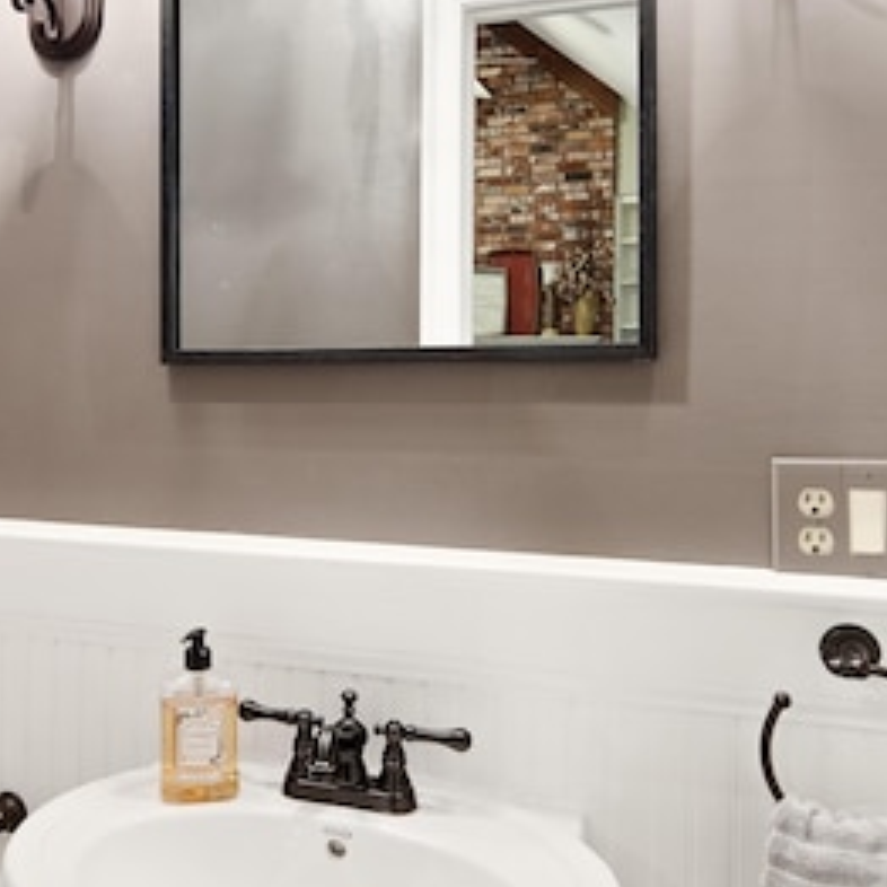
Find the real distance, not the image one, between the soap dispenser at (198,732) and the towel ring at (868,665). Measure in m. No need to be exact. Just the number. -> 0.6
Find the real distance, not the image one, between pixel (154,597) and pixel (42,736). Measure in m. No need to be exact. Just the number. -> 0.2
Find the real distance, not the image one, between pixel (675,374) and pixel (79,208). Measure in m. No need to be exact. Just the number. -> 0.6
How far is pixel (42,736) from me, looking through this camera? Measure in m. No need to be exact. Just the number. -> 1.5
